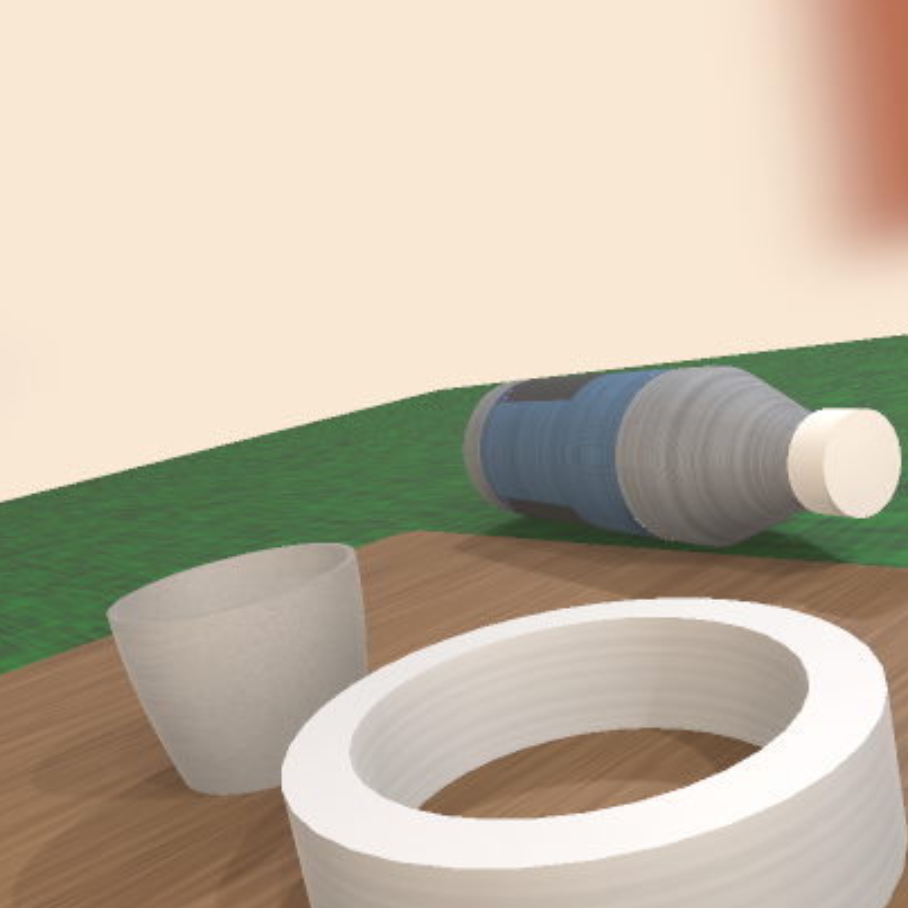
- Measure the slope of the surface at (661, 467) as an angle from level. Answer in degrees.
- 84 degrees
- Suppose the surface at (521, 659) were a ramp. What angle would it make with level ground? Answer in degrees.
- 90 degrees
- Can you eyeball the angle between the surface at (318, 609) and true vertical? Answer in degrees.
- 4 degrees
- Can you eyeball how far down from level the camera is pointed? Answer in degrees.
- 8 degrees
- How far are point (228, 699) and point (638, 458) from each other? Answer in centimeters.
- 16 cm
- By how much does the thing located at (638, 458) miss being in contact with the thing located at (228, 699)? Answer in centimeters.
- 11 cm
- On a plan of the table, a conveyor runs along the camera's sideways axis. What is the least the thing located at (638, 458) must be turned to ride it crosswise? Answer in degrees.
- 25 degrees
